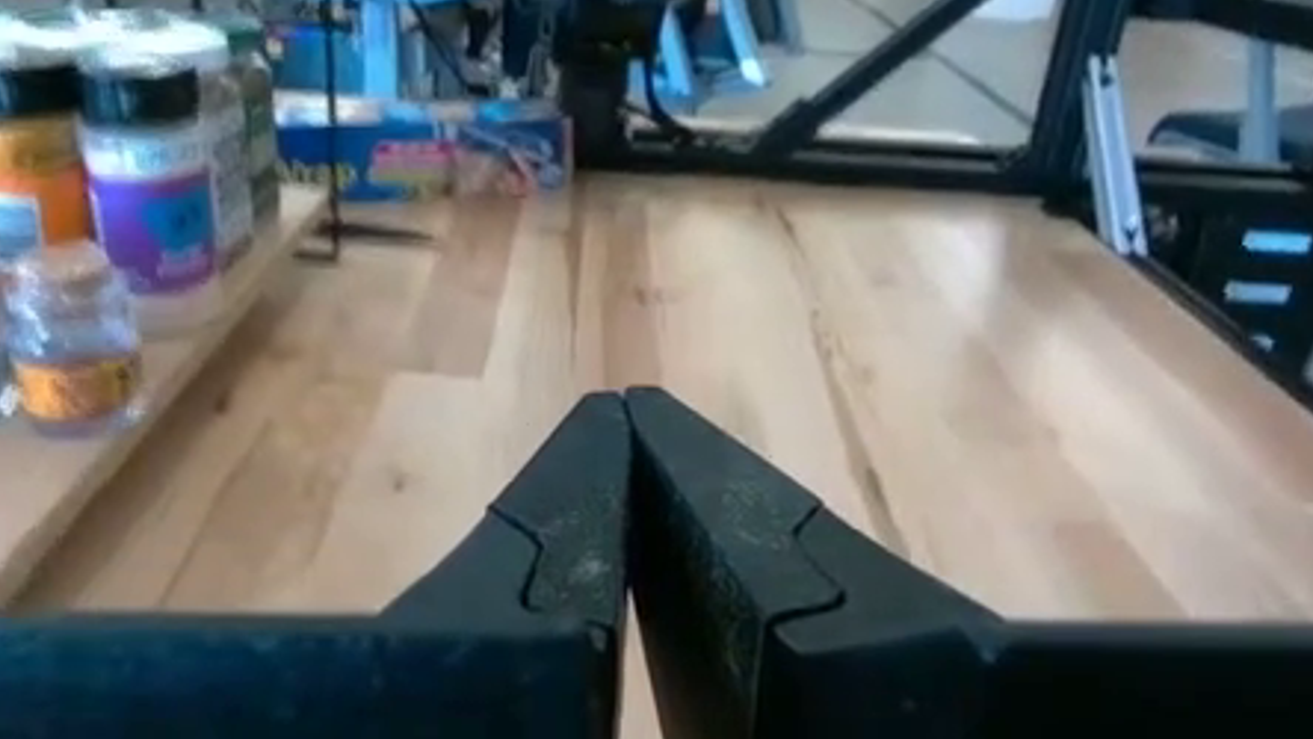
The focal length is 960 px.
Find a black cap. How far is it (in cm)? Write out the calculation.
Pixel: (140, 90)
Edges: (84, 88), (199, 88)
Size in the image = 199 − 84 = 115 px
Physical size ≈ 4.1 cm
Depth = focal length × physical size ÷ size in the image = 960 × 4.1 ÷ 115 = 34.2 cm
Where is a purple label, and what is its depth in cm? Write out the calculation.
Pixel: (155, 214)
Edges: (100, 237), (215, 233)
Size in the image = √((215 − 100)² + (237 − 233)²) = 115 px
Physical size ≈ 4.4 cm
Depth = focal length × physical size ÷ size in the image = 960 × 4.4 ÷ 115 = 36.7 cm
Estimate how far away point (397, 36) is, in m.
2.195
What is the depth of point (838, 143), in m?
0.759
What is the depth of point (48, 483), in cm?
31.0
